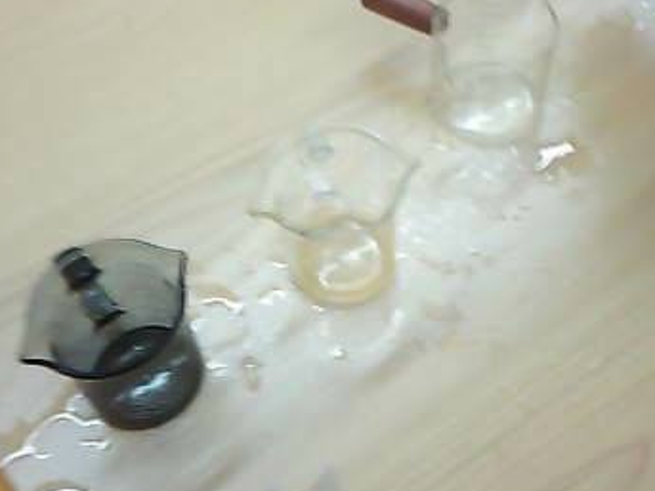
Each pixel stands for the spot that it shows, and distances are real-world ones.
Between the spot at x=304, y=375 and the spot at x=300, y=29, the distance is 0.21m.
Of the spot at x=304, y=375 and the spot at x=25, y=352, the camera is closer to the spot at x=25, y=352.
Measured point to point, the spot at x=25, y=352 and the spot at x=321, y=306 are 0.13m apart.
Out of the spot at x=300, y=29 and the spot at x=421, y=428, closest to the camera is the spot at x=421, y=428.
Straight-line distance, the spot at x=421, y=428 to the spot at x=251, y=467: 0.07m.
